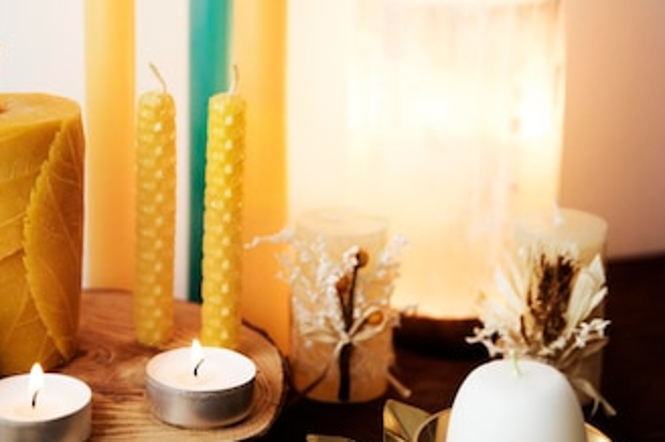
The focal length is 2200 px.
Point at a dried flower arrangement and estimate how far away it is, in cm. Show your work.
Location: (548, 313)
Edge pixels: (511, 258), (613, 410)
Span in the image = √((613 - 511)² + (410 - 258)²) = 183 px
Physical span ≈ 6.9 cm
Depth = focal length × physical span / span in the image = 2200 × 6.9 / 183 = 83.0 cm
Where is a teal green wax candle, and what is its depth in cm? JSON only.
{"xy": [205, 23], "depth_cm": 89.5}
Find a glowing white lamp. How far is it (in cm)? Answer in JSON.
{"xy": [459, 21], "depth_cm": 89.3}
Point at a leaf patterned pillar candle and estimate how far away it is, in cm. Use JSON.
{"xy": [7, 222], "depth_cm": 81.3}
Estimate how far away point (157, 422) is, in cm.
79.9
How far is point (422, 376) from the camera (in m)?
0.91
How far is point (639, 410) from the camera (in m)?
0.88
